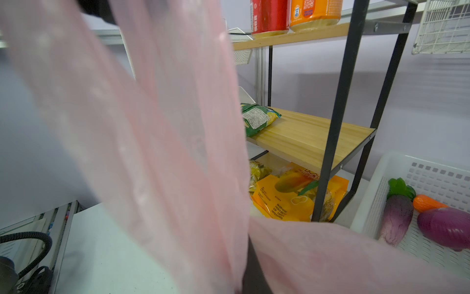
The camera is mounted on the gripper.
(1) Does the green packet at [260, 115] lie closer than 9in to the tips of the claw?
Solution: No
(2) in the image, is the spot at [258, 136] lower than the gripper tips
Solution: No
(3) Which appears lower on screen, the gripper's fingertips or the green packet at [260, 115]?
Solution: The gripper's fingertips
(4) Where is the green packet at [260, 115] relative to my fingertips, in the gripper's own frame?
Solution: Right 2.7in, down 1.2in, forward 11.8in
